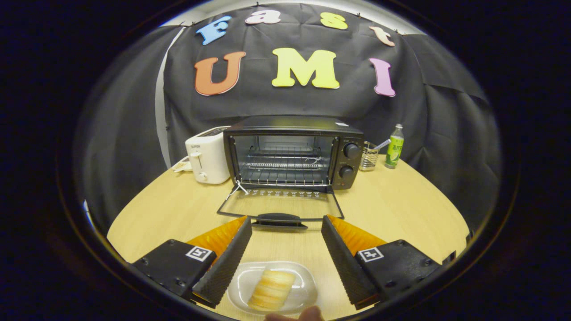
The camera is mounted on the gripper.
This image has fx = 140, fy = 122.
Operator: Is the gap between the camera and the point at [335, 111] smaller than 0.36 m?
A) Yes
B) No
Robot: B
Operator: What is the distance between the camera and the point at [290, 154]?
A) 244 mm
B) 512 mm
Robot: B
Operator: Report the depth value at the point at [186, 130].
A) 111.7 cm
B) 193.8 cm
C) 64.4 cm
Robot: C
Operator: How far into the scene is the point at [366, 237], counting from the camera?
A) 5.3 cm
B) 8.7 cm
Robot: B
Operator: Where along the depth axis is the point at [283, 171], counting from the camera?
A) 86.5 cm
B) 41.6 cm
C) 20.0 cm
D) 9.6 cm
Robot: B
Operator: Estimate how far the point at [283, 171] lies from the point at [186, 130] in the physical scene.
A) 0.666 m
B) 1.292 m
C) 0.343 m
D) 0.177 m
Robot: A
